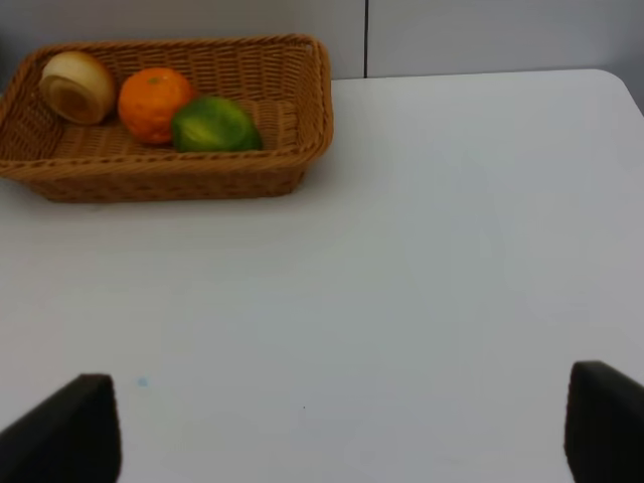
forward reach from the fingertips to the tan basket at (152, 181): 15.5 inches
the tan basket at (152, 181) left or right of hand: left
